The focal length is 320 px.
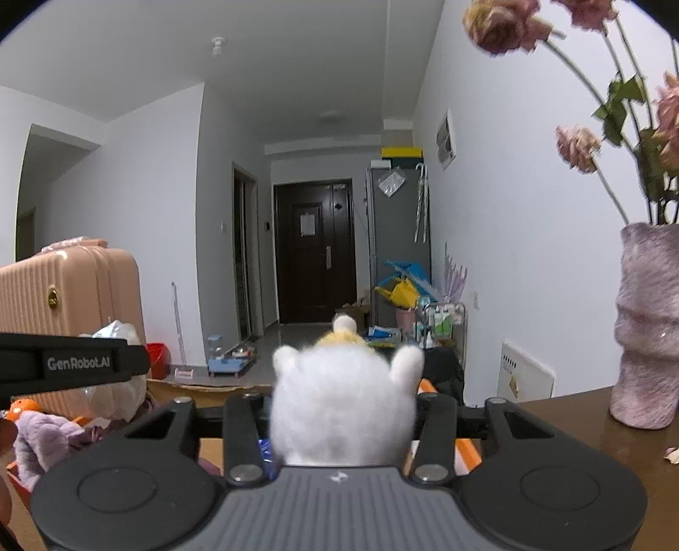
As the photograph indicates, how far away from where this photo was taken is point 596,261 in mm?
584

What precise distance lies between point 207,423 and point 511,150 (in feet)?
4.197

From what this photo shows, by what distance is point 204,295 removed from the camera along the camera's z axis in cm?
256.3

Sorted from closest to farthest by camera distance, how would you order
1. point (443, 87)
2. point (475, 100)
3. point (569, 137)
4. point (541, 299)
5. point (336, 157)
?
point (569, 137) < point (541, 299) < point (475, 100) < point (443, 87) < point (336, 157)

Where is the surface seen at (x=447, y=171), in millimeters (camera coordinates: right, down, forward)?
(718, -910, 1904)

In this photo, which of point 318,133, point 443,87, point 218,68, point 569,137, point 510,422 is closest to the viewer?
point 510,422

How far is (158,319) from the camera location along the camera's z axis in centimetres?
249.6

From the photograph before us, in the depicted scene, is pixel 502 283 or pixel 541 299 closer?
pixel 541 299

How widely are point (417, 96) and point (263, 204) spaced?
2.454m

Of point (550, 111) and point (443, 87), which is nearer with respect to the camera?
point (550, 111)

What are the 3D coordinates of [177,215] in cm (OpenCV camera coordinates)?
(-138.4, -77.3, 234.7)

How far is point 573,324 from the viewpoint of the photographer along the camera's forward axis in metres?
0.701

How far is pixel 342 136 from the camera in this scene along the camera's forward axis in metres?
3.902

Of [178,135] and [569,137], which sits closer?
[569,137]

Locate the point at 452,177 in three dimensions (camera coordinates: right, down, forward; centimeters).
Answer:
(71.0, -82.2, 180.9)

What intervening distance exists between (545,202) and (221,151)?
9.567ft

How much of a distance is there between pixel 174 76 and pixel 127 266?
9.060ft

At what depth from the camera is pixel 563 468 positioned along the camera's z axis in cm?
4.8

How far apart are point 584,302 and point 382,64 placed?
259.1 cm

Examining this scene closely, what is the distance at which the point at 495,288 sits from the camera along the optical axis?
1.289 metres

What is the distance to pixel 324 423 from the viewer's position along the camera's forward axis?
3.14 inches

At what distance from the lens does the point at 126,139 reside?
2269 mm

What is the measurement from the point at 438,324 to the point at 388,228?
51.49 inches
